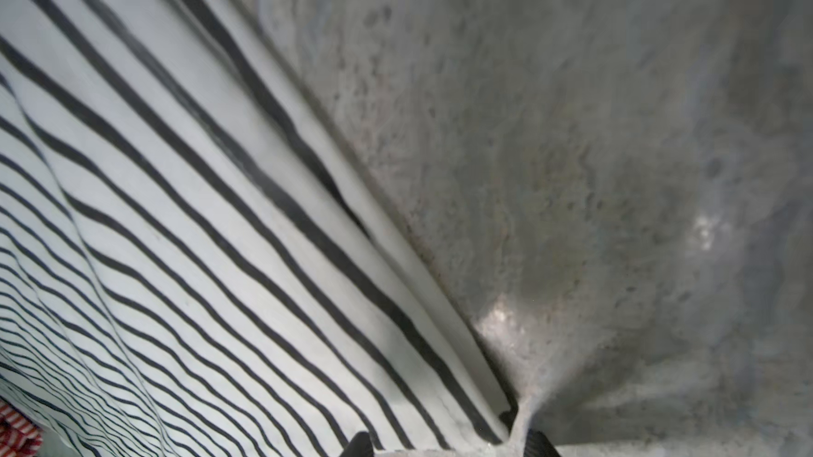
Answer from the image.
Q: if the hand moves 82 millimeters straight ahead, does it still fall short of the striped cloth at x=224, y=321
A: no
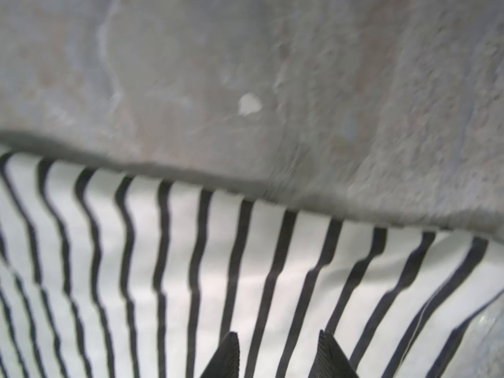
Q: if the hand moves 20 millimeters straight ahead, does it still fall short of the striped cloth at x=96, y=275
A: yes
